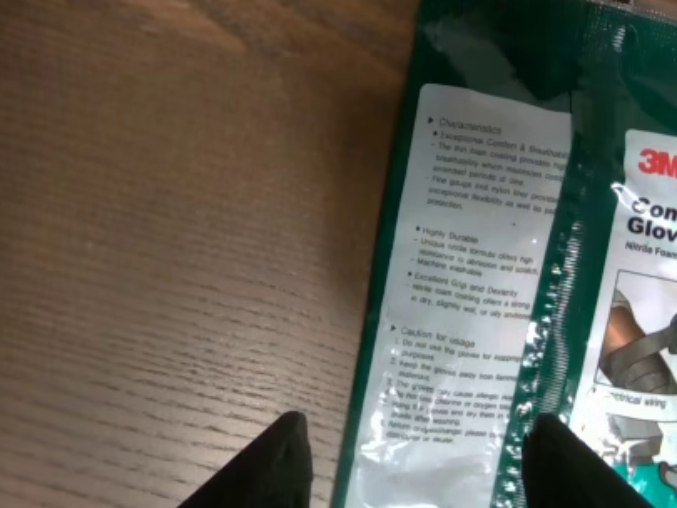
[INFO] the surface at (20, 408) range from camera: 19 cm.
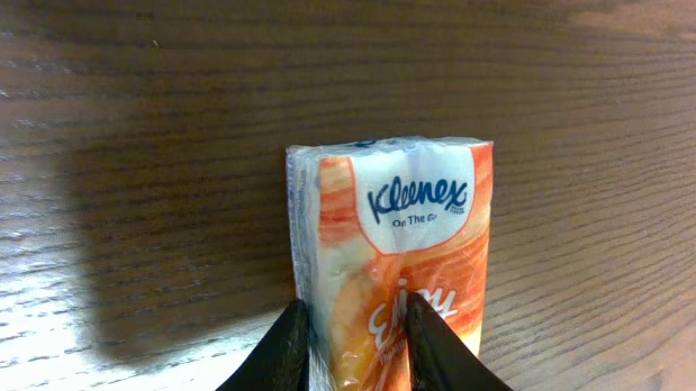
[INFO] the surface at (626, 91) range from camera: 16 cm.
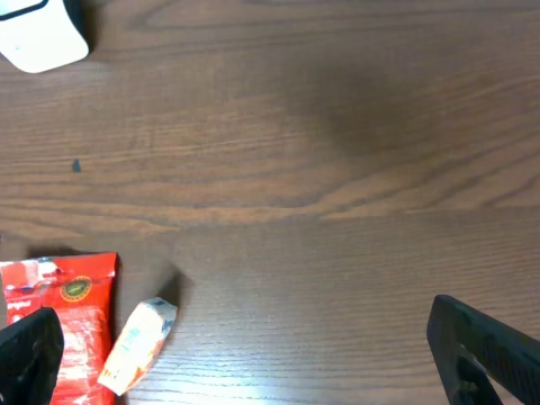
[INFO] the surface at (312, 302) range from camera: 34 cm.
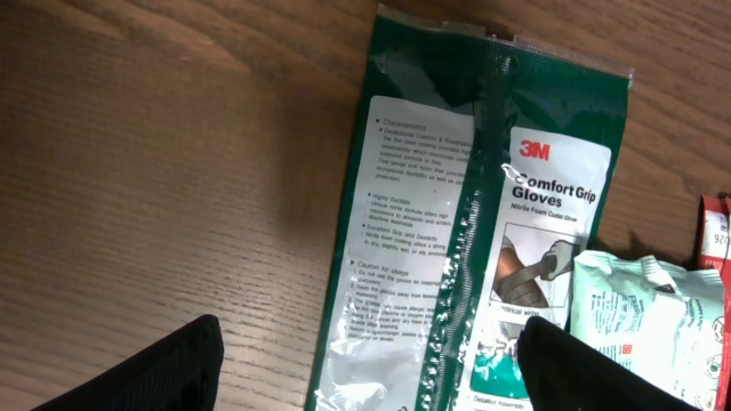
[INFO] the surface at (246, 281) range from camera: 18 cm.
